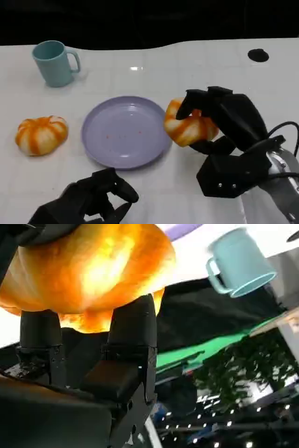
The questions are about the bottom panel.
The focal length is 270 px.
To fit around the mug at pixel <238, 264>, the fingers should spread 9.1cm.
The distance between the lens and the mug at pixel <238, 264> is 42.7cm.
